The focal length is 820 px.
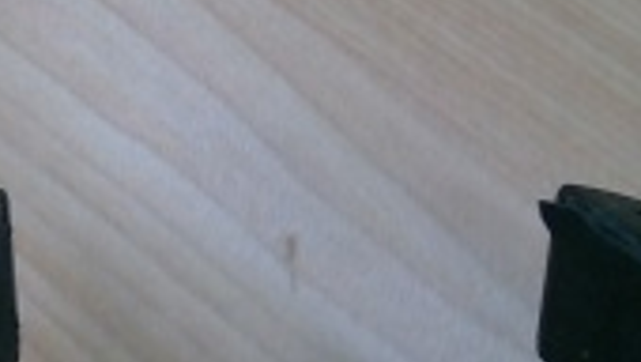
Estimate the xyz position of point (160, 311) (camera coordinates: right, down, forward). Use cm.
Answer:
(-2.7, 2.2, 13.6)

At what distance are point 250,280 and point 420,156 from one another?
40 mm

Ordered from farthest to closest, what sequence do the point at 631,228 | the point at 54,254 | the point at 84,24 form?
the point at 84,24 > the point at 54,254 > the point at 631,228

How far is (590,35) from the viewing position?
0.173 metres

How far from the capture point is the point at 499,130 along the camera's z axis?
0.160 m

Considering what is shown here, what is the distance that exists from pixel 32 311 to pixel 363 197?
0.061 meters

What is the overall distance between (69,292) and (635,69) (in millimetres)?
117

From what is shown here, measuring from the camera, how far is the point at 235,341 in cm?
13.5

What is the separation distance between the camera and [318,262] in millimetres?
143

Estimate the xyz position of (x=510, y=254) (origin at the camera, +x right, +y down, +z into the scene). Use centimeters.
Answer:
(3.2, 1.3, 14.9)

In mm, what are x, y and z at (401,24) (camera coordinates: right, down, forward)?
(16, -31, 169)

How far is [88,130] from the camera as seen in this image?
0.488 ft

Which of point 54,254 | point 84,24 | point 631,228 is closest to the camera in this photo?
point 631,228

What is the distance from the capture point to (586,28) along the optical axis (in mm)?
174

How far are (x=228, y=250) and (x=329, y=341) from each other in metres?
0.023

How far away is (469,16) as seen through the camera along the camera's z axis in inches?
6.75

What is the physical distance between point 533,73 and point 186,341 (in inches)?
3.37

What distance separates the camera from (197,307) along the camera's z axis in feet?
0.448

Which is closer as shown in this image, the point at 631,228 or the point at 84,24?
the point at 631,228

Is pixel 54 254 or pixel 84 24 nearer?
pixel 54 254

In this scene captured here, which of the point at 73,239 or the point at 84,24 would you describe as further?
the point at 84,24

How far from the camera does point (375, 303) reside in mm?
141

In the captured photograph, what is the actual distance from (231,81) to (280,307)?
0.046 m
